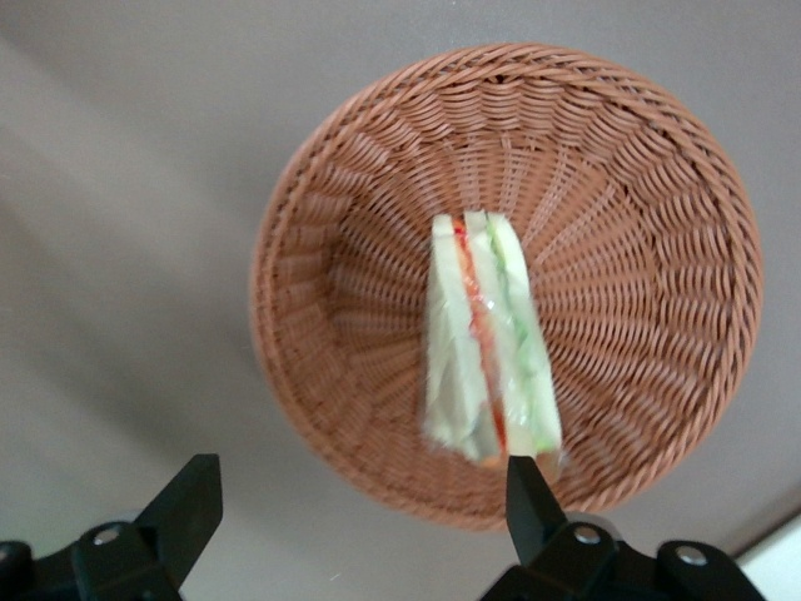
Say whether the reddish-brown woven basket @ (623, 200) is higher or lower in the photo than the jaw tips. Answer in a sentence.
In the photo, the reddish-brown woven basket @ (623, 200) appears higher than the jaw tips.
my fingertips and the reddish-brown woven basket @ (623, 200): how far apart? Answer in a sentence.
I'd put it at 23.1 centimetres.
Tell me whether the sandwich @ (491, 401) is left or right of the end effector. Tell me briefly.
My answer: right.
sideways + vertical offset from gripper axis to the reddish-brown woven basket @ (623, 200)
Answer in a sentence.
Move the gripper 14.8 centimetres to the right and 9.4 centimetres up.
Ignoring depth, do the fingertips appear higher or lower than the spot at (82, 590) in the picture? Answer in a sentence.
The fingertips are higher in the picture.
